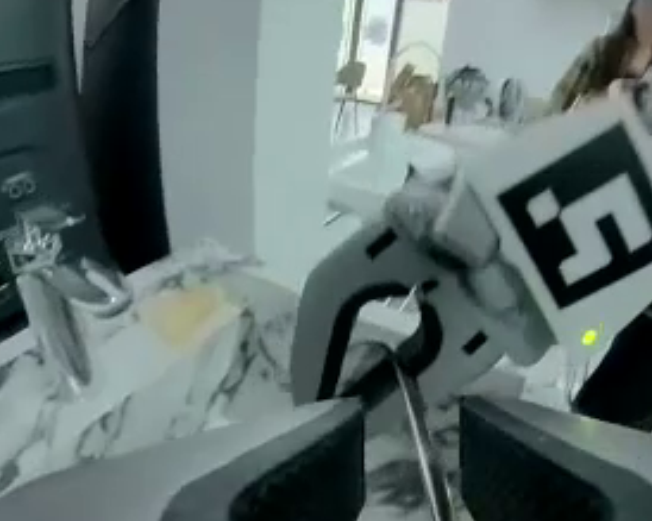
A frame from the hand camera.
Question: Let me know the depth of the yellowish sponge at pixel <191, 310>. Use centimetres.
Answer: approx. 44.4 cm

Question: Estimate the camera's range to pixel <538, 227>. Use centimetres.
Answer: approx. 11.2 cm

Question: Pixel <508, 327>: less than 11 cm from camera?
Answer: nope

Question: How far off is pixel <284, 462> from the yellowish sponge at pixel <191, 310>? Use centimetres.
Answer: approx. 39.9 cm

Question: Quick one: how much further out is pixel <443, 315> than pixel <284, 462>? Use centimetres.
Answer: approx. 8.6 cm

